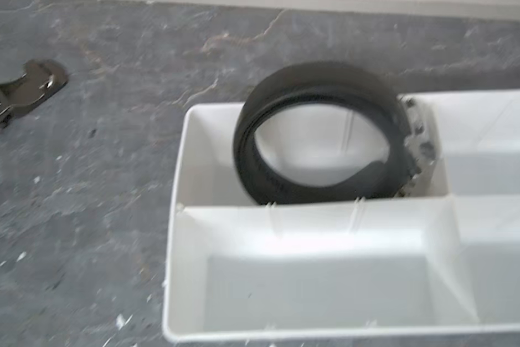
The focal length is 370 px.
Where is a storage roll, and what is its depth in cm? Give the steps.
Location: (270, 110)
Opposite edges: (233, 139), (410, 125)
Size in pixels = sqrt((410 - 233)^2 + (139 - 125)^2) = 178 px
Actual size ≈ 12.7 cm
Distance from the camera = focal length * actual size / size in pixels = 370 * 12.7 / 178 = 26.4 cm
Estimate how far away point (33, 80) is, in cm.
39.5
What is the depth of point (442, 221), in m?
0.266
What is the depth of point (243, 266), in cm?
31.6
